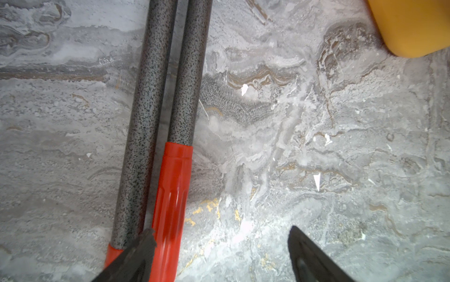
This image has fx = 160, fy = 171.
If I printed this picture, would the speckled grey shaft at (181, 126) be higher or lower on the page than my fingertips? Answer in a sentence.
The speckled grey shaft at (181, 126) is higher in the picture.
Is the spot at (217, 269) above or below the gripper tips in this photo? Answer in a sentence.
The spot at (217, 269) appears below the gripper tips in the photo.
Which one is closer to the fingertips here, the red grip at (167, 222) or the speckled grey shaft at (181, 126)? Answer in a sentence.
In the comparison of the red grip at (167, 222) and the speckled grey shaft at (181, 126), the gripper's nearest is the red grip.
